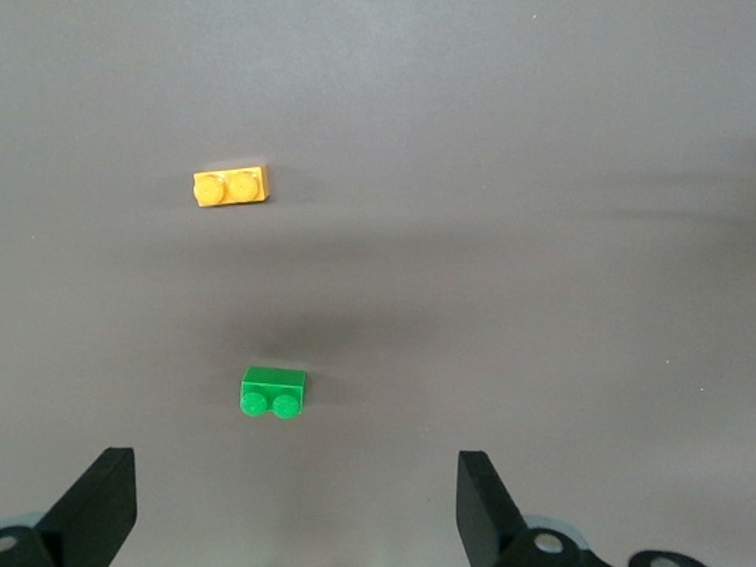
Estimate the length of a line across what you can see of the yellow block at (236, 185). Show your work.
Real size ≈ 6.9 cm
Opposite edges: (193, 191), (268, 182)
Apparent size = √((268 - 193)² + (191 - 182)²) = 76 px
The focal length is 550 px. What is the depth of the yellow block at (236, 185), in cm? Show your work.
Depth = focal length × real size / apparent size = 550 × 6.9 / 76 = 49.9 cm
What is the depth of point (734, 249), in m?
0.552
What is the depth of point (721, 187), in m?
0.536
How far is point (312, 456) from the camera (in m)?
0.620
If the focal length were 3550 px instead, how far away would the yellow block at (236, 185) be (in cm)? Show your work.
Depth = focal length × real size / apparent size = 3550 × 6.9 / 76 = 322.3 cm
